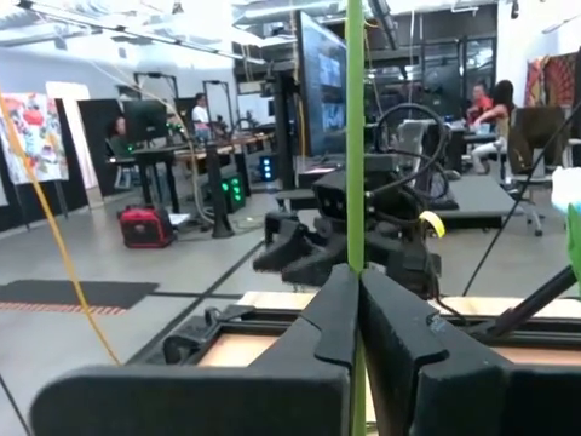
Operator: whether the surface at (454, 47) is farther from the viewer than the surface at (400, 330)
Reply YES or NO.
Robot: YES
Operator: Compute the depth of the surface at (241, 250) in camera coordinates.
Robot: ~12.4 ft
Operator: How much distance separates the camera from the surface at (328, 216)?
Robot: ~1.5 ft
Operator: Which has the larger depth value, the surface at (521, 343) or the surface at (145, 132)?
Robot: the surface at (145, 132)
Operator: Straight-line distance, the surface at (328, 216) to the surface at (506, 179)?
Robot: ~11.6 ft
